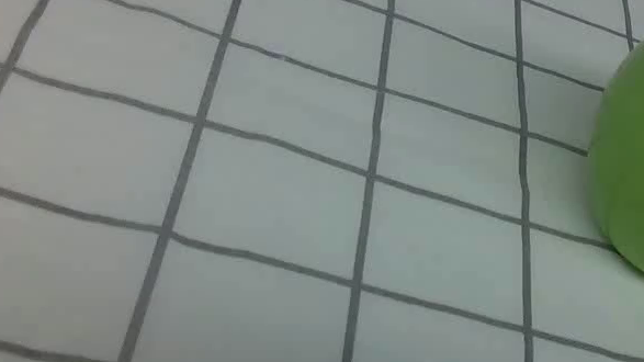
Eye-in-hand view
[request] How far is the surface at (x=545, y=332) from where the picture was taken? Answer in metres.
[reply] 0.256 m
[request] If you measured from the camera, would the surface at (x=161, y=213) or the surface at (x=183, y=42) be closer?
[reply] The surface at (x=161, y=213)
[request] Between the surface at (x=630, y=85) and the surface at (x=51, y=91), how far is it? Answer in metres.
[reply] 0.151 m
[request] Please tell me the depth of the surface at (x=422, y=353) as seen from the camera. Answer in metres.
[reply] 0.240 m
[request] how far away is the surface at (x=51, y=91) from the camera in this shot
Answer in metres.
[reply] 0.265 m
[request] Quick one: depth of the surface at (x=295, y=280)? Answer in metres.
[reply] 0.245 m
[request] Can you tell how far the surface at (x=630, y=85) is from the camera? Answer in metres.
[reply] 0.262 m
